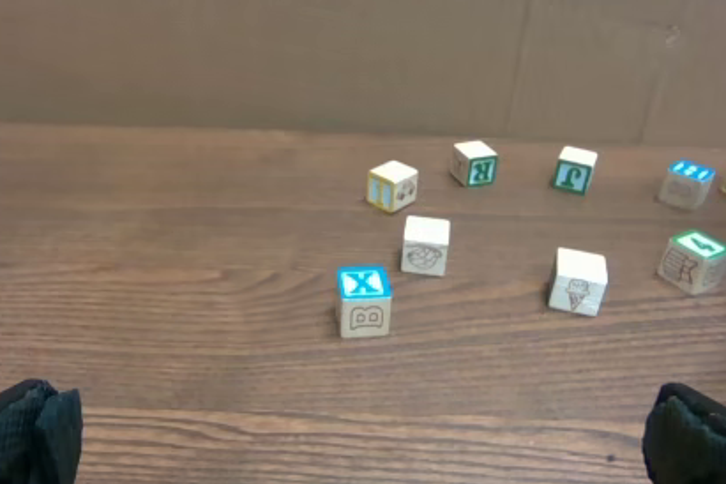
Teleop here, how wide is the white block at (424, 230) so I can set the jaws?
around 3.0 centimetres
